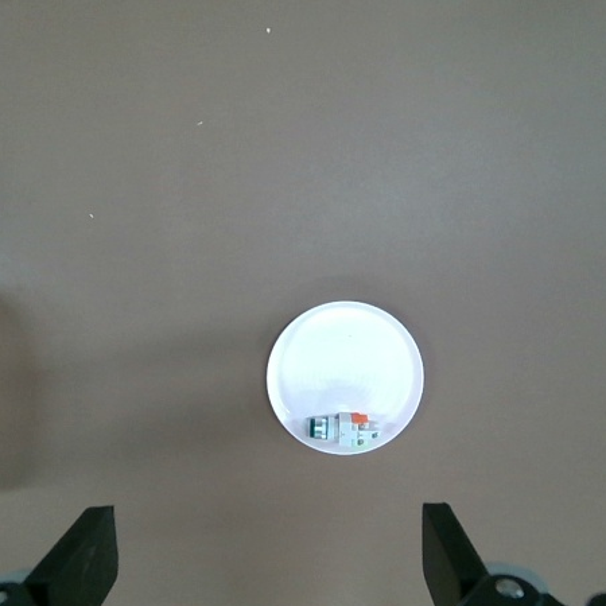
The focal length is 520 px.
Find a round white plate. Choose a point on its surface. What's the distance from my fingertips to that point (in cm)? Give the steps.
Where the fingertips would meet: at (269, 515), depth ≈ 16.4 cm
Round white plate: at (344, 357), depth ≈ 62.5 cm
Ahead = object depth - fingertip depth = 62.5 - 16.4 = 46.1 cm
Right of the fingertips ≈ 5.9 cm
Down from the fingertips ≈ -2.1 cm
Straight-line distance = √(ahead² + right² + down²) = √(46.1² + 5.9² + (-2.1)²) = 46.5 cm
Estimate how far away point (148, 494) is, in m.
0.656
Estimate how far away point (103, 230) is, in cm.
61.8
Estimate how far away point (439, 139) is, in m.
0.598
